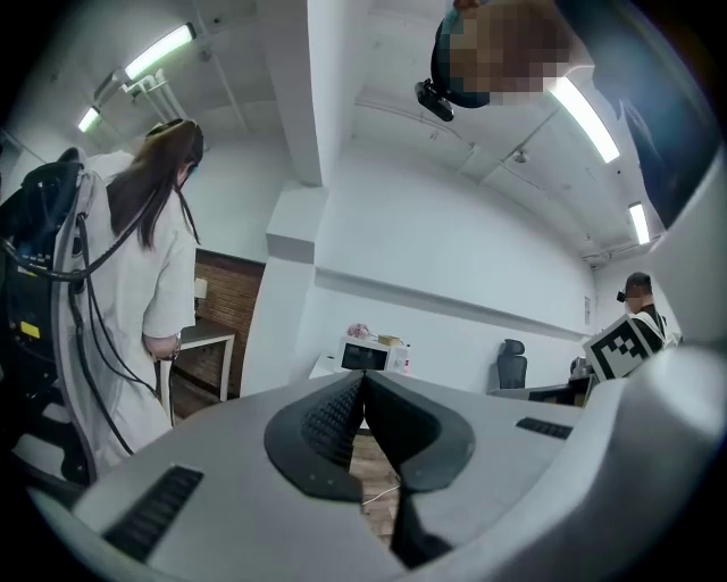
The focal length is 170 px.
> Find the depth of pixel (274,272).
(A) 1.32 m
(B) 0.88 m
(A)
> Range to pixel (502,388)?
(A) 2.55 m
(B) 4.66 m
(C) 0.77 m
(D) 1.40 m
(D)
> Camera distance of pixel (377,222)?
(A) 3.07 m
(B) 1.51 m
(C) 6.25 m
(B)
> Measure how far pixel (354,346) and pixel (377,222) are from each other.
(A) 1.10 m
(B) 2.18 m
(C) 8.57 m
(D) 4.32 m
(A)
> How far away from the viewer does pixel (446,319) sit?
(A) 1.63 m
(B) 3.27 m
(A)
